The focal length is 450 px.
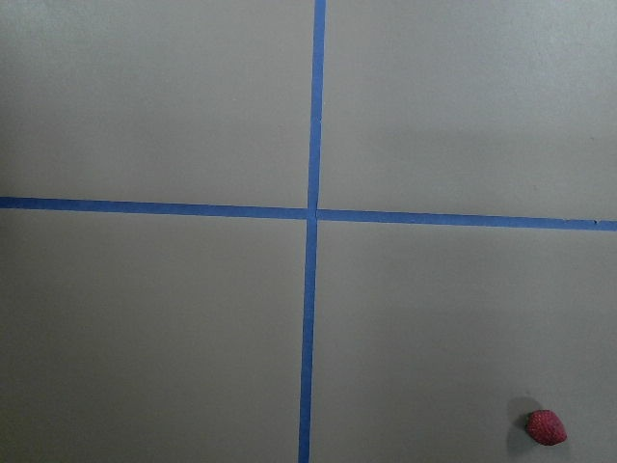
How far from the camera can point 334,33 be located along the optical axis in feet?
1.333

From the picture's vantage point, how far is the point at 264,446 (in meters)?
0.405

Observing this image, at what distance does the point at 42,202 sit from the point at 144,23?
0.183m

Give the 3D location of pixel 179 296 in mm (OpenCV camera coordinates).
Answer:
(-116, 56, 402)

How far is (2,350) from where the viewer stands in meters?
0.396

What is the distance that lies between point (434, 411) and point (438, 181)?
0.211m

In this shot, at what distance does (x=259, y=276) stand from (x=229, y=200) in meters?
0.074

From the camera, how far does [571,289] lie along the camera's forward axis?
417 millimetres

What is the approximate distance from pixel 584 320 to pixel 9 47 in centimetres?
57.9

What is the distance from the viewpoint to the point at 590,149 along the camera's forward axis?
1.366ft

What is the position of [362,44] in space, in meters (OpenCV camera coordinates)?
(0.049, -0.172, 0.407)

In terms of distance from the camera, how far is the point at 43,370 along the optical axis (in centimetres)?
39.7

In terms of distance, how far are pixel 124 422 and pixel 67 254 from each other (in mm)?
159

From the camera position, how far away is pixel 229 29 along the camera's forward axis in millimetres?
403

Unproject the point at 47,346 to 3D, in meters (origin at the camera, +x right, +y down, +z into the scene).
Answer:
(-0.232, 0.100, 0.398)

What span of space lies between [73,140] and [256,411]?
29.2 cm

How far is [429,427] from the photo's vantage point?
411mm

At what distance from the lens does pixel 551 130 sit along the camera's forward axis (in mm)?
415
